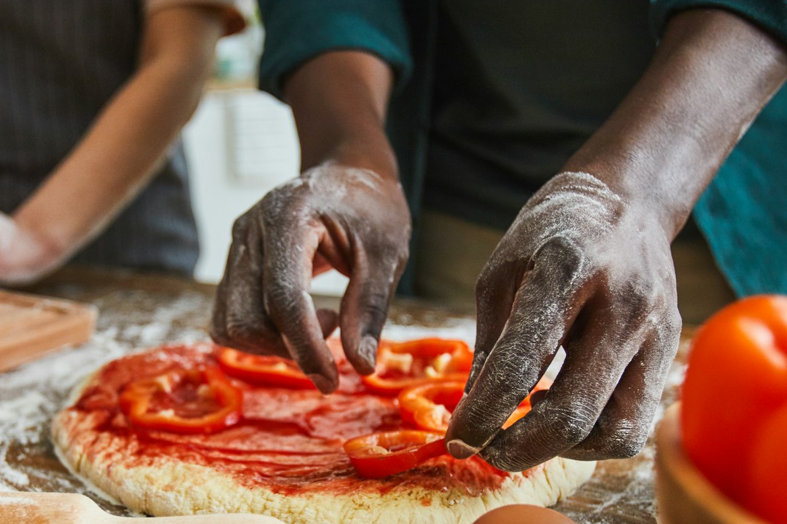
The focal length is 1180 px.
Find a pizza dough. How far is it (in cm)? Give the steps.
Pixel: (287, 465)
Edges: (52, 425), (574, 489)
Span in the image = √((574 - 52)² + (489 - 425)²) = 526 px
True span ≈ 26.0 cm
Depth = focal length · true span / span in the image = 1180 · 26.0 / 526 = 58.3 cm
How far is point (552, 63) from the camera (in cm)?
79.3
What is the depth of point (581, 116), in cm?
79.0
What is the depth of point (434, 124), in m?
0.887
